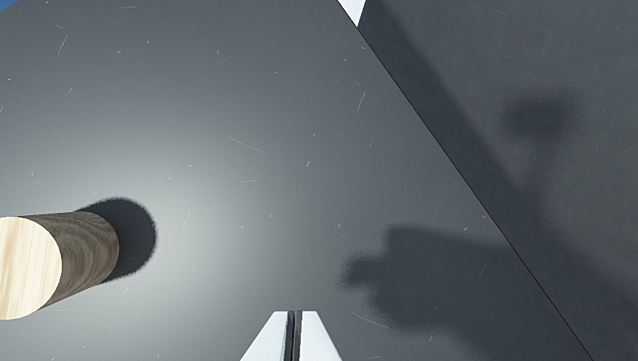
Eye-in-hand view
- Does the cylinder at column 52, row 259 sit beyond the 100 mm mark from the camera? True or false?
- True
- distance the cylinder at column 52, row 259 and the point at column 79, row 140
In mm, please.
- 100 mm
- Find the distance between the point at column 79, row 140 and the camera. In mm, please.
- 227 mm
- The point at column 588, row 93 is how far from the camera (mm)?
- 348 mm
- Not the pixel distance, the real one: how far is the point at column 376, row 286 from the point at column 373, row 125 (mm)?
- 130 mm
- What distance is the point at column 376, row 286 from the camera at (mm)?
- 233 mm
